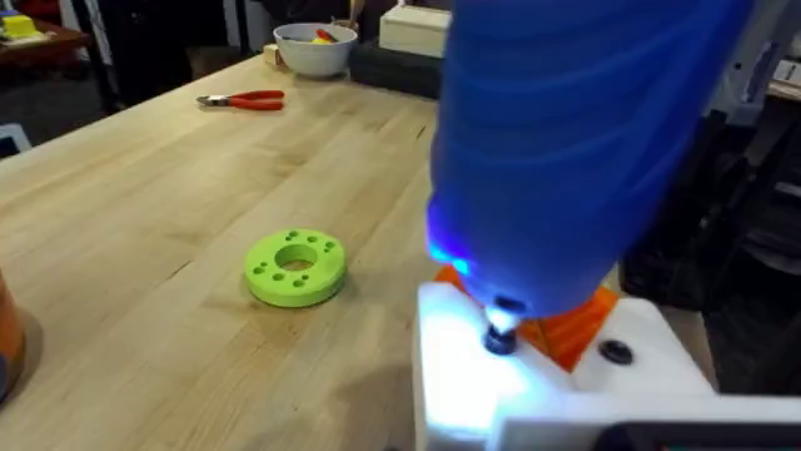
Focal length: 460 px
Question: What's the range from the camera to the white bowl at (316, 60)? Use cm. Just the number.
Answer: 81

Question: What's the range from the camera to the green disc at (295, 258)? Use cm. Just the number.
Answer: 42

Question: Can I get the width of the green disc at (295, 258)? Use cm. Just the number.
Answer: 8

